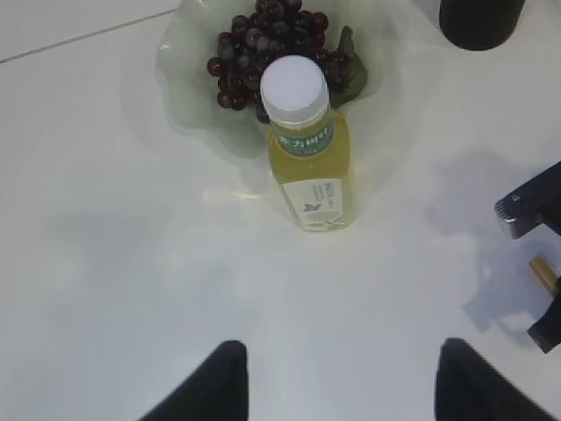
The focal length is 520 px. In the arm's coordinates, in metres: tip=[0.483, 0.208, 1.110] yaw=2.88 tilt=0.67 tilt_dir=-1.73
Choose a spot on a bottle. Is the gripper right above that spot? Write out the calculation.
Bottle: pixel (310, 146)
Spot straight below the gripper: (366, 391)
Offset right in the image ≈ -0.033 m
Offset up in the image ≈ 0.154 m
Image right, in the arm's axes = (cos(yaw), sin(yaw)) = (cos(2.88), sin(2.88)) = (-0.966, 0.259)
Image up, in the arm's axes = (-sin(yaw), cos(yaw)) = (-0.259, -0.966)
Move = offset right * image right + offset up * image up = -0.033 * (-0.966, 0.259) + 0.154 * (-0.259, -0.966) = (-0.008, -0.157) m
New position = tip + move = (0.483, 0.208) + (-0.008, -0.157) = (0.475, 0.051) m
Distance to move = sqrt((-0.008)^2 + (-0.157)^2) = 0.157 m
Lined up (within 0.02 m)? 0.157 >= 0.02, so no
